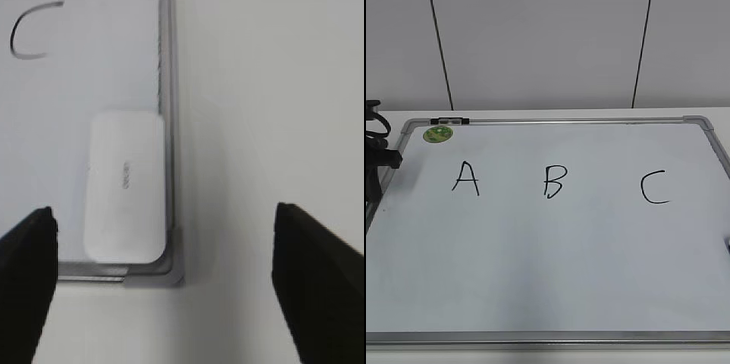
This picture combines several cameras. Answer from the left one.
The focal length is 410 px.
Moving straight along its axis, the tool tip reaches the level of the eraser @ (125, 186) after 19.1 cm.
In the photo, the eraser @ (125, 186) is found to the left of the gripper.
